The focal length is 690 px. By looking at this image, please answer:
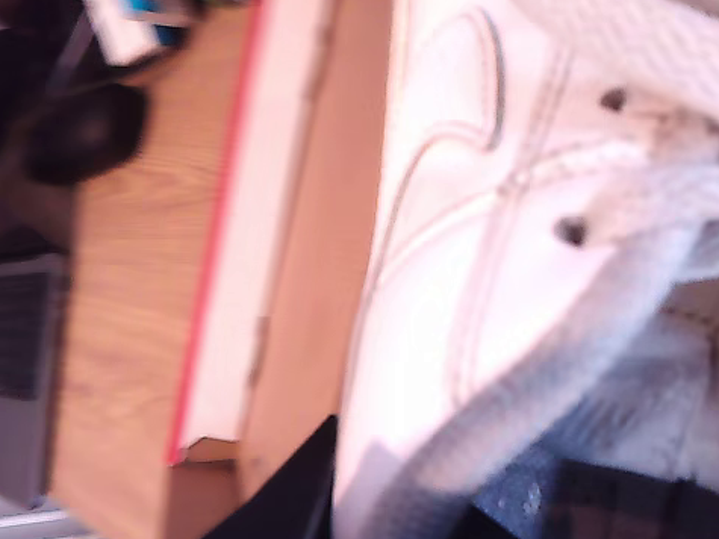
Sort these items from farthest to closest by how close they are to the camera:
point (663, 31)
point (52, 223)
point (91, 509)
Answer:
point (52, 223), point (91, 509), point (663, 31)

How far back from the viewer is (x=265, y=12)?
42.5cm

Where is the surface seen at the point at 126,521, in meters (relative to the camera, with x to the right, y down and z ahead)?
(-0.171, 0.185, 0.498)

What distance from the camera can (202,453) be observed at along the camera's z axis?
0.416 meters

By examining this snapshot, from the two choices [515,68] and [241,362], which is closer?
[515,68]

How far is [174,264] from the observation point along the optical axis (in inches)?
20.57

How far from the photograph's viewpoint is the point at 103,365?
0.564 meters

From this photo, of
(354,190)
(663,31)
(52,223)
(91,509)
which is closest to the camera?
(663,31)

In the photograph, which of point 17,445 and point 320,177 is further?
point 17,445

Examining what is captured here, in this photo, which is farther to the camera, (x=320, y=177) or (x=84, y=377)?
(x=84, y=377)

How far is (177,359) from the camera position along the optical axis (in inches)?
19.55

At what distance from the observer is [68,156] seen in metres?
0.597

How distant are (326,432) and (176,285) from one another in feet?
1.366

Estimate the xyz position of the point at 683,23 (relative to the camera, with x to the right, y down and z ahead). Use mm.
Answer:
(38, -29, 83)

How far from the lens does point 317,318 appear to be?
390 mm

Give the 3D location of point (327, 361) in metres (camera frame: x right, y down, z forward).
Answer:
(-0.018, 0.051, 0.378)

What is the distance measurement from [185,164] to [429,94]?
1.520 ft

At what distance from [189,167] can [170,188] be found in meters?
0.027

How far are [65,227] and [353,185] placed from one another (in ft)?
1.276

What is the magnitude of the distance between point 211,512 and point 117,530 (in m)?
0.158

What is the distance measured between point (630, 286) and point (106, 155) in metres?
0.567

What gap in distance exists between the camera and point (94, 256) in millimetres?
608

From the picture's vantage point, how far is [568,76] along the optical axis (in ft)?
0.292
